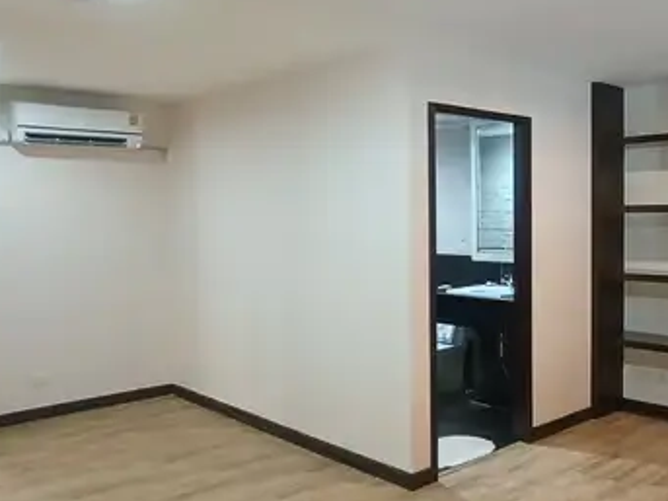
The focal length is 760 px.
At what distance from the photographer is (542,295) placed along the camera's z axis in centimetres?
479

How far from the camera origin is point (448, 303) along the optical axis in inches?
233

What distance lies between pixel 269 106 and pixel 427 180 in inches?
59.6

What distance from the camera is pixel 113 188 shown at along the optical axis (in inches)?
244

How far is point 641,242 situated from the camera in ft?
17.3

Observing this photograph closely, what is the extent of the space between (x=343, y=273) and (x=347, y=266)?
62 mm

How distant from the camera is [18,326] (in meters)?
5.81

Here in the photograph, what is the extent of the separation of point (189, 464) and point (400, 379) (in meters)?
1.48

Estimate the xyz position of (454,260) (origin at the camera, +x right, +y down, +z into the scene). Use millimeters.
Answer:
(1133, 89, 6911)

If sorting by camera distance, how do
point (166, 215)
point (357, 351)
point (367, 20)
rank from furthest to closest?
point (166, 215) > point (357, 351) > point (367, 20)

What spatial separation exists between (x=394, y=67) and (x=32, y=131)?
2749 mm

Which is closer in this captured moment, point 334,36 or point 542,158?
point 334,36

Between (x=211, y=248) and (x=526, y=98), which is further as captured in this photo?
(x=211, y=248)

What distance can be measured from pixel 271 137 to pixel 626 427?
3.10 m

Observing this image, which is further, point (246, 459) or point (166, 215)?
point (166, 215)

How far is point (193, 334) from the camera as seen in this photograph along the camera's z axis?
20.5ft

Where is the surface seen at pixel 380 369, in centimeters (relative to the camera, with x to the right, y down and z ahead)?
(28, 67, 430)

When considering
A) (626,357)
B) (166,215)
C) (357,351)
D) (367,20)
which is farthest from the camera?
(166,215)

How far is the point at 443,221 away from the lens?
7.03 m

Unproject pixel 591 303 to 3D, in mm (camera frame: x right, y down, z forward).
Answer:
(1819, 370, 5144)

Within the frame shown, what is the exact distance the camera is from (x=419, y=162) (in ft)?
13.5

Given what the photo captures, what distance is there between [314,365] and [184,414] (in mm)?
1545

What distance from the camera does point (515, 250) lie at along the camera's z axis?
474 centimetres
